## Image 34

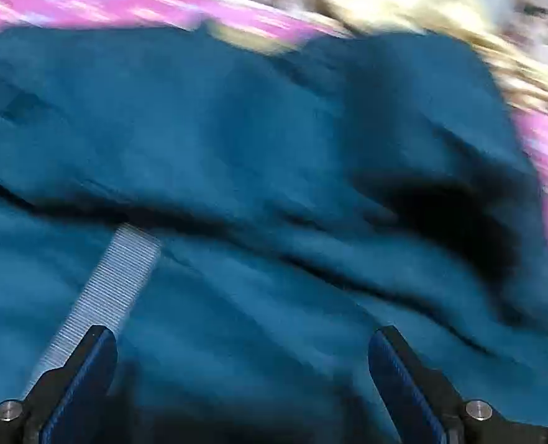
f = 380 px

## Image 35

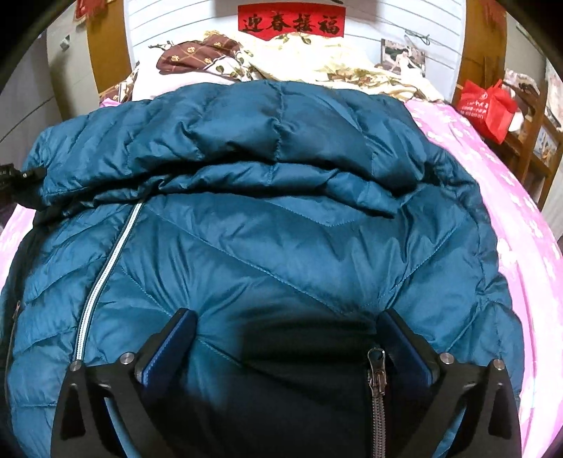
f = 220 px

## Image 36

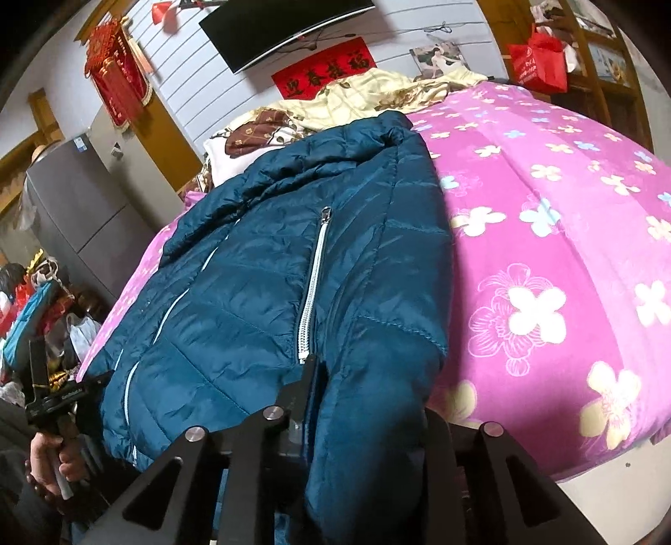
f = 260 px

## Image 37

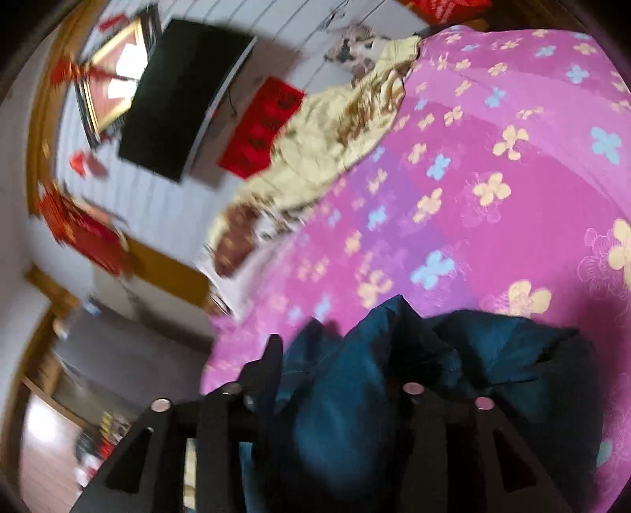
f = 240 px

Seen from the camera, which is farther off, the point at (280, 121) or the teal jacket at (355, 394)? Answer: The point at (280, 121).
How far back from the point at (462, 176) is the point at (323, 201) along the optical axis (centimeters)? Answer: 38.7 centimeters.
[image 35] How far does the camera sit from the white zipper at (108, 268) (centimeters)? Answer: 11.9 centimeters.
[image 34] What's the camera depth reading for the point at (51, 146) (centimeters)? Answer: 17.4 centimeters.
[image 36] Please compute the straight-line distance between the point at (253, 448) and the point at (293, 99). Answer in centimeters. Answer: 130.1 centimeters.
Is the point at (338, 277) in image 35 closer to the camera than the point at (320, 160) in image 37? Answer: Yes.
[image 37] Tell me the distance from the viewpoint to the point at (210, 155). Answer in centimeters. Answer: 95.9 centimeters.
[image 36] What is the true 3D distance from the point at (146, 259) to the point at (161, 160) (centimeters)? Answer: 98.2 centimeters.
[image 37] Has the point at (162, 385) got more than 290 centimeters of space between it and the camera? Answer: No.
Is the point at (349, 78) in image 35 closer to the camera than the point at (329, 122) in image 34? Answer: No.
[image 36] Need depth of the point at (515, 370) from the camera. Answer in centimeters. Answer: 9.7 centimeters.
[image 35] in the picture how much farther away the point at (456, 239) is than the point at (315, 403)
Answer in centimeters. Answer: 4.1 centimeters.
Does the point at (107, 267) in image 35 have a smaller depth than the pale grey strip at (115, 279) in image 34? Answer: Yes.
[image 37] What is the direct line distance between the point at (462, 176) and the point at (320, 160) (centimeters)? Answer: 64.2 centimeters.
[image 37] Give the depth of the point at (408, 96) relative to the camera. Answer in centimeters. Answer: 40.8 centimeters.
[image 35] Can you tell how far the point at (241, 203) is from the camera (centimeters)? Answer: 14.1 centimeters.
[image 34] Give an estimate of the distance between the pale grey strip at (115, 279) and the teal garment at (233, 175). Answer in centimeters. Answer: 7.5 centimeters.
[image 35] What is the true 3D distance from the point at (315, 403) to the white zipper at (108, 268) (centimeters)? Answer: 15.5 centimeters.
